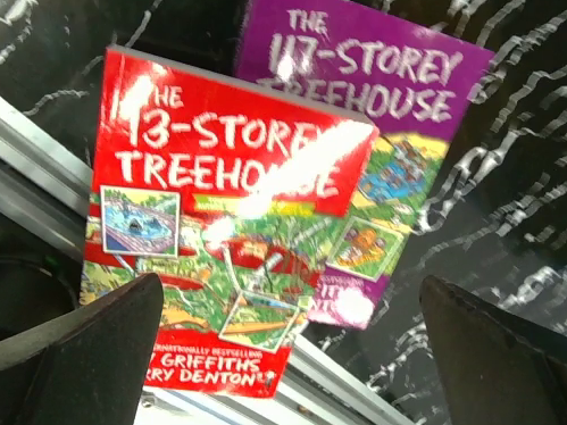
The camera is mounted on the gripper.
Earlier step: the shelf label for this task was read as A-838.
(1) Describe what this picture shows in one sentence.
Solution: A red Treehouse book overlaps a purple one on a dark, white-veined surface, with dark gripper fingers at the lower left and right edges.
(2) What's the range from the camera to the purple paperback located at (390, 76) in centimetres? Number only.
Solution: 23.4
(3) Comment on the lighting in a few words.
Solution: Bright, with glare on the covers
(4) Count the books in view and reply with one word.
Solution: Two
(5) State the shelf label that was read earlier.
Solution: The shelf label was A-838.
